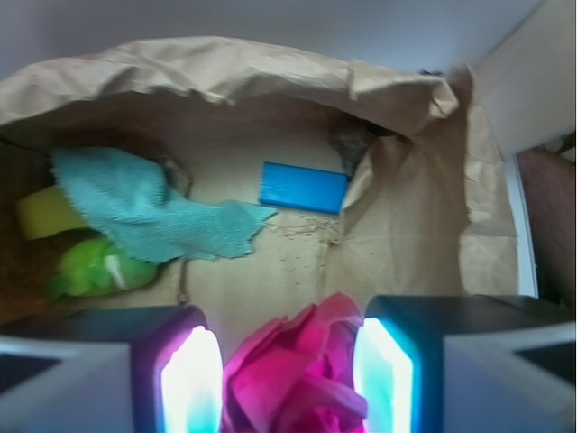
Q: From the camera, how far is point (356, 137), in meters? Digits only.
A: 0.207
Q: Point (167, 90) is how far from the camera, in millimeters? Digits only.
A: 123
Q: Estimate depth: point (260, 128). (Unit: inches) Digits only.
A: 9.2
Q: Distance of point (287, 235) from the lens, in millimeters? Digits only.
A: 236
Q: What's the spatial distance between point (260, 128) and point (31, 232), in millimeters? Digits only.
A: 173
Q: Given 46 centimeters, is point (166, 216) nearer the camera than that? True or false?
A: True.
